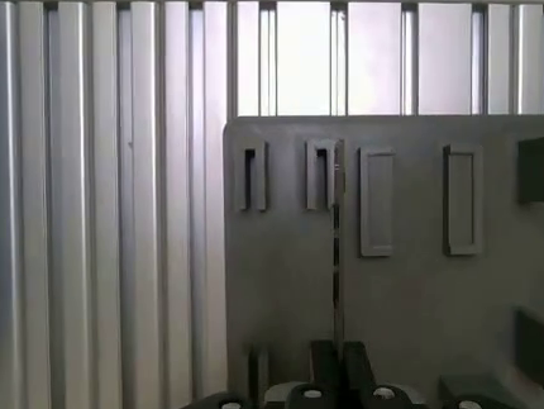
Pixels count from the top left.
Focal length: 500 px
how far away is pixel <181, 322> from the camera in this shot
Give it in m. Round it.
0.28
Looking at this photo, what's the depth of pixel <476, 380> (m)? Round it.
0.26
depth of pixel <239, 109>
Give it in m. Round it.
0.28
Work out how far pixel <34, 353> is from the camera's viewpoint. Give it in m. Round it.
0.28
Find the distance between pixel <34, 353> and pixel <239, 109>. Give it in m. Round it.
0.18
